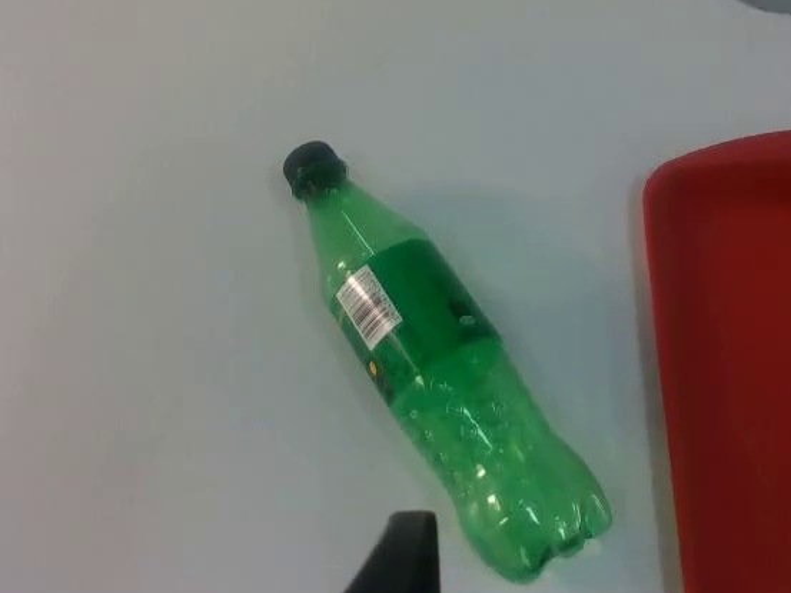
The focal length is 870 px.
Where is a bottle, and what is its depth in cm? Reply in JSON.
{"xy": [529, 500], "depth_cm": 37.3}
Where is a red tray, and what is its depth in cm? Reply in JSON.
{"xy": [780, 233], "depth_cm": 50.7}
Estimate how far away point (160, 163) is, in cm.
48.4
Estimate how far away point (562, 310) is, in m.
0.47
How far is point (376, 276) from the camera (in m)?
0.40
